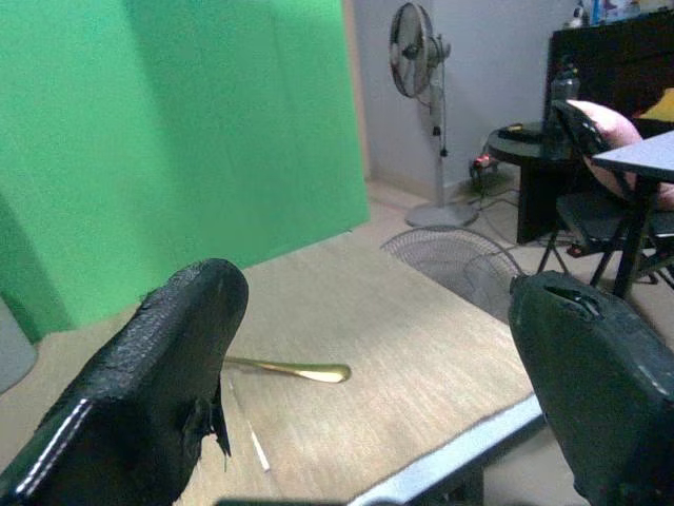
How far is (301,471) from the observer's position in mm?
285

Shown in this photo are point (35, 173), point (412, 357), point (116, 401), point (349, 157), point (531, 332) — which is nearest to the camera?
point (116, 401)

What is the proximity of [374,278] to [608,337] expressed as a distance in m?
0.42

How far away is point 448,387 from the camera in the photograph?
32.9cm

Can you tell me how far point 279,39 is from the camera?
486 millimetres

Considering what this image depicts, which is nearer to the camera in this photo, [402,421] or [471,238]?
[402,421]

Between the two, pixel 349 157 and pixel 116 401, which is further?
pixel 349 157

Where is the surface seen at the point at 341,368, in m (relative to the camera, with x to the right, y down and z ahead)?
(0.001, 0.097, 0.366)

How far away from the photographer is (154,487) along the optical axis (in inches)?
2.56

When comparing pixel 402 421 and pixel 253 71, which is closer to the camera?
pixel 402 421

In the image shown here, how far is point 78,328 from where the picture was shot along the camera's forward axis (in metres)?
0.49

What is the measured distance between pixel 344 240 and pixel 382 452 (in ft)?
1.12

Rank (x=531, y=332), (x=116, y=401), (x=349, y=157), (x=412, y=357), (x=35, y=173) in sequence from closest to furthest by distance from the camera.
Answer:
1. (x=116, y=401)
2. (x=531, y=332)
3. (x=412, y=357)
4. (x=35, y=173)
5. (x=349, y=157)

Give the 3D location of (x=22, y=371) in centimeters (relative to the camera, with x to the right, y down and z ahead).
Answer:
(-31.2, 11.6, 42.1)

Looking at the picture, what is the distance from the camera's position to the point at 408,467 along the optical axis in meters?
0.28

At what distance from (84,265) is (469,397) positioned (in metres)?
0.42

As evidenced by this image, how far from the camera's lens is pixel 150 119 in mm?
455

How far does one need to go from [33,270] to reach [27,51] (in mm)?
214

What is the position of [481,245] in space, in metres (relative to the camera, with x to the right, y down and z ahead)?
(0.337, -0.020, 1.033)

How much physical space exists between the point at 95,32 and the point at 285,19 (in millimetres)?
194

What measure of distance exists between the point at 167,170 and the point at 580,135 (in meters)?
1.04

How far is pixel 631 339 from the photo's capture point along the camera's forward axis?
0.07 meters

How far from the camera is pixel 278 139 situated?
1.723 feet
